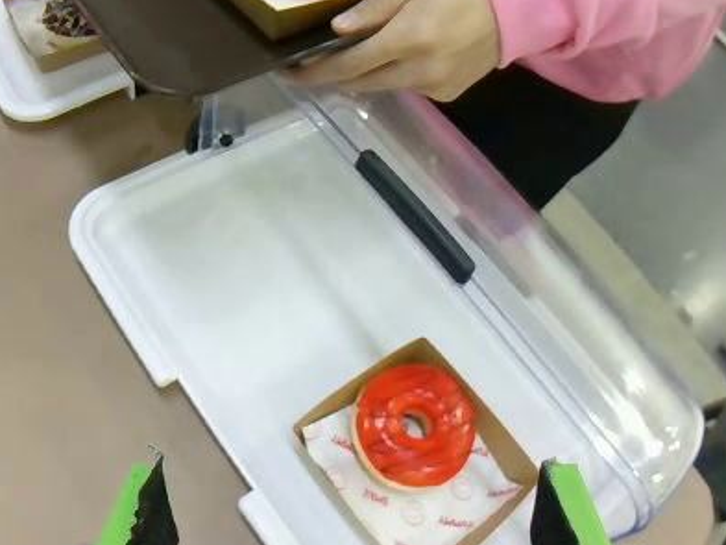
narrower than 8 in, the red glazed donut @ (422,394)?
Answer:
Yes
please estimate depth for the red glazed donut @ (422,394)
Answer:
Approximately 47.9 cm.
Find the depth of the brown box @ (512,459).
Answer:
The brown box @ (512,459) sits about 48.4 cm away.
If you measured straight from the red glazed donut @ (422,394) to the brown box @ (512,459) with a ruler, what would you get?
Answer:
Approximately 8.8 cm.
